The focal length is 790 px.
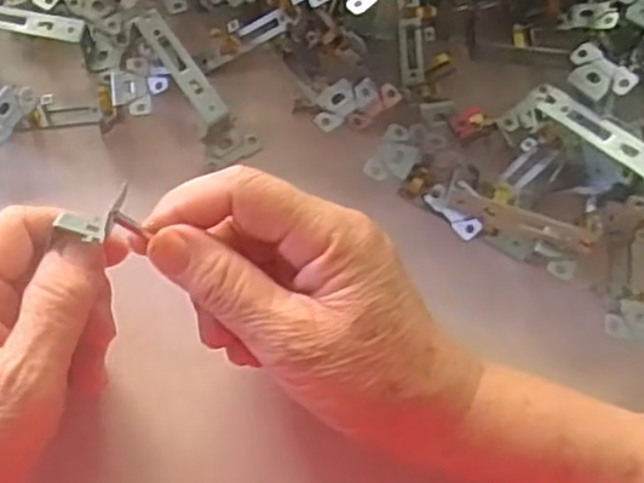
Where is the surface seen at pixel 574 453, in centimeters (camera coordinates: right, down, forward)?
(8.9, 7.5, 30.1)

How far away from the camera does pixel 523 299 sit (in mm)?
395

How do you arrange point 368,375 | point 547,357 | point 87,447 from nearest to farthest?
point 368,375 < point 87,447 < point 547,357

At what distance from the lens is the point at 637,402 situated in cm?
39.3

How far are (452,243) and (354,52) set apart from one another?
0.11 m

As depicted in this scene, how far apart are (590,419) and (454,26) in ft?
0.73

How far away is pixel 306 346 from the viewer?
287 millimetres

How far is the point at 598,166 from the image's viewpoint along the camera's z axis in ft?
1.25

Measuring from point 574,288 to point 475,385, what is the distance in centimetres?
11.6

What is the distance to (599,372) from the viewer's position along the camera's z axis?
394 millimetres

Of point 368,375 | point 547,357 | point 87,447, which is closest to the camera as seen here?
point 368,375

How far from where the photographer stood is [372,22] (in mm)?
406

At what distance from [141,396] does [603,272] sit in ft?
0.76

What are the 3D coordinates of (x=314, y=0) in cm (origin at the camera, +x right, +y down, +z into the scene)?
(-0.4, -11.6, 37.5)

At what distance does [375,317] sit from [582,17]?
0.22 meters

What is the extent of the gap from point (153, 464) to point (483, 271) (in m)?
0.18

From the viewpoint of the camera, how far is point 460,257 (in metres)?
0.40

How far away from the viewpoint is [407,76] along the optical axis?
0.41m

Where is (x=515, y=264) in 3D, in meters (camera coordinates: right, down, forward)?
(0.092, 0.010, 0.398)

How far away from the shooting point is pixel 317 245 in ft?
0.96

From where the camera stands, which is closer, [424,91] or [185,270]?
[185,270]

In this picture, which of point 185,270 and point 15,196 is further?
point 15,196

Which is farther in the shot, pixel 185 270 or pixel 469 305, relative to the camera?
pixel 469 305
